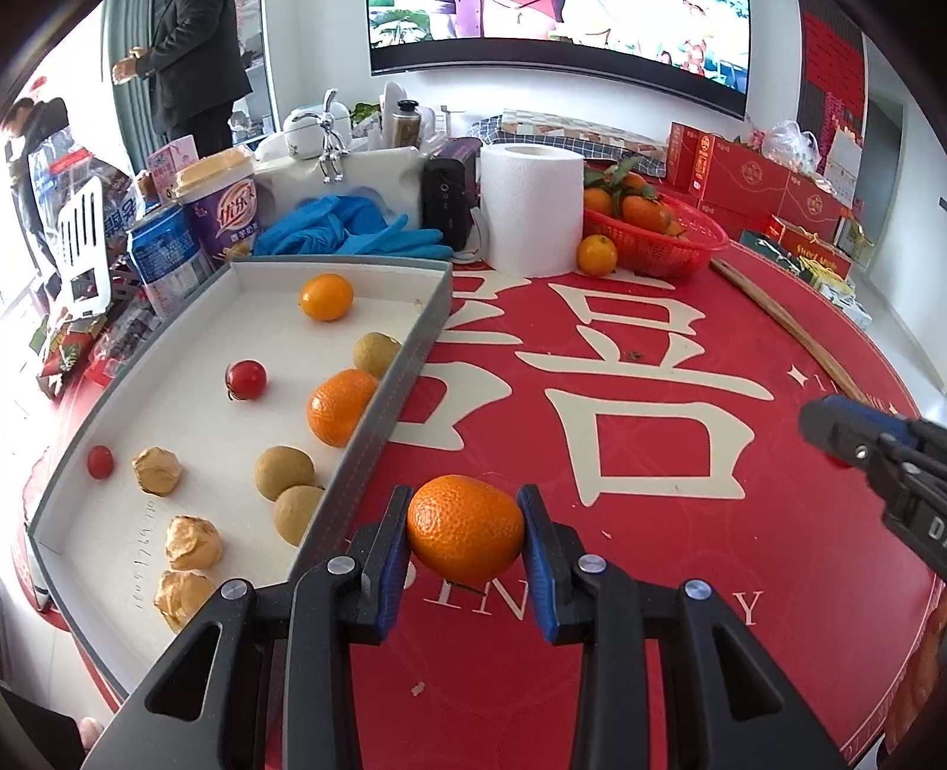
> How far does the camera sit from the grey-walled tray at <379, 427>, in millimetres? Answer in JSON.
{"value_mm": 157}
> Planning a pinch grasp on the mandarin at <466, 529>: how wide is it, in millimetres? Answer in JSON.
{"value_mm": 34}
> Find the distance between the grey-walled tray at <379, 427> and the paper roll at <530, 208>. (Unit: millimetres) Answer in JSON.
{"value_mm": 188}
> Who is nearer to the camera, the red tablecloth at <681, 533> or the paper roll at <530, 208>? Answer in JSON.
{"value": "red tablecloth"}
